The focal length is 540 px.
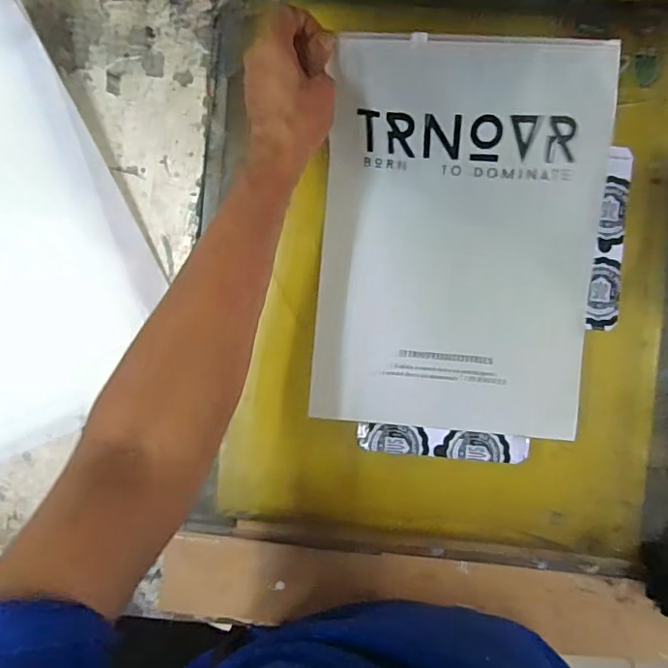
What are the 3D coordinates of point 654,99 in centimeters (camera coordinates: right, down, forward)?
(31.8, -23.3, 52.3)

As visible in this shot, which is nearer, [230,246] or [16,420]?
[230,246]

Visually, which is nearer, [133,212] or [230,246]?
[230,246]

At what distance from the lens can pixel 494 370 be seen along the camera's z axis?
50.4 cm

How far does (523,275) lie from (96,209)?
399 millimetres

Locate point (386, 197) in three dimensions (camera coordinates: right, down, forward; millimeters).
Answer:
(48, -124, 497)

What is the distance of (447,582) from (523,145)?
398mm

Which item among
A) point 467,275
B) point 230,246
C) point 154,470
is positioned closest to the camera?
point 154,470

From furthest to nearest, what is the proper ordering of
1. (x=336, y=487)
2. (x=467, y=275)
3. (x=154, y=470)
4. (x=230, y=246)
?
(x=336, y=487) > (x=467, y=275) > (x=230, y=246) > (x=154, y=470)

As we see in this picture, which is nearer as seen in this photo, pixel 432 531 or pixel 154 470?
pixel 154 470

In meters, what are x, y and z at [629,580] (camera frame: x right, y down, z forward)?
(0.276, 0.230, 0.489)

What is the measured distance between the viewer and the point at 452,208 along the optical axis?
48.9cm

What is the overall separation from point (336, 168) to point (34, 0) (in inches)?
12.88

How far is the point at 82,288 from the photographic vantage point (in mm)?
540

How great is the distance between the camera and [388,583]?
50.7 cm

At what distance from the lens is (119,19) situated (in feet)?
1.739

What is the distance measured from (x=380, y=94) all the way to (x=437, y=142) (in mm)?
63

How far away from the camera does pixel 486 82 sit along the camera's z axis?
1.448 feet

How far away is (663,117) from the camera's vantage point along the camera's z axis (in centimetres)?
52.2

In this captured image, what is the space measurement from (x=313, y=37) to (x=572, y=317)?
1.064ft

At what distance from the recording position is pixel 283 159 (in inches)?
16.27

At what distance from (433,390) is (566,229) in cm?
18.8

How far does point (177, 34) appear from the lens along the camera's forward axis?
52.7 centimetres
